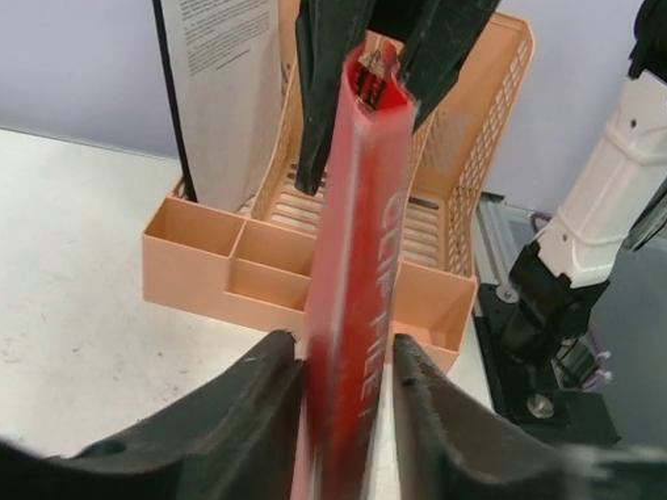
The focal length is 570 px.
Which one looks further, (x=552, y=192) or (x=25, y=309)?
(x=552, y=192)

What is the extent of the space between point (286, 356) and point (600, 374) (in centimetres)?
62.0

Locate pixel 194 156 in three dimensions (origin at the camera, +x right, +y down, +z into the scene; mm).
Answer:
(-143, -96, 601)

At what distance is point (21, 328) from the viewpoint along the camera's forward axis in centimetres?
53.0

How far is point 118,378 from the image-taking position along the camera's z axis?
513 millimetres

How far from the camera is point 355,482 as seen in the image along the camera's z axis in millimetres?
124

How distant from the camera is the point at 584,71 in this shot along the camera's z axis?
0.751 m

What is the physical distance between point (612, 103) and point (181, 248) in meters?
0.619

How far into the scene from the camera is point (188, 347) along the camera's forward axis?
55.5 centimetres

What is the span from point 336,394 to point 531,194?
32.62 inches

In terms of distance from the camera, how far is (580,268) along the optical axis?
0.516m

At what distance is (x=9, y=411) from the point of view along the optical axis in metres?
0.469

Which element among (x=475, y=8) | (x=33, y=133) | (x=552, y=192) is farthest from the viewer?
(x=552, y=192)

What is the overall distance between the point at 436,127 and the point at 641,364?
15.79 inches

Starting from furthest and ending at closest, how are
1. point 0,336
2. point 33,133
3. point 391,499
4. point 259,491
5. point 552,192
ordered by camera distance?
point 552,192 → point 33,133 → point 0,336 → point 391,499 → point 259,491

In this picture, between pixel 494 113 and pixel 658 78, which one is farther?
pixel 494 113

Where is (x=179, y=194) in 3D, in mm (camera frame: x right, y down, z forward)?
(-162, -58, 611)

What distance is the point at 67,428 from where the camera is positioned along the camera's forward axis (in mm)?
469

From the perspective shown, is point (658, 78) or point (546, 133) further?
point (546, 133)

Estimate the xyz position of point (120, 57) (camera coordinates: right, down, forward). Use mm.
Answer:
(-270, -244, 745)

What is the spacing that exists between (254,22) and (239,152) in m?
0.144

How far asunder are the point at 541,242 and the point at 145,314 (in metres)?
0.400

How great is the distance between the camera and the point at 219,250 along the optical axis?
1.944ft
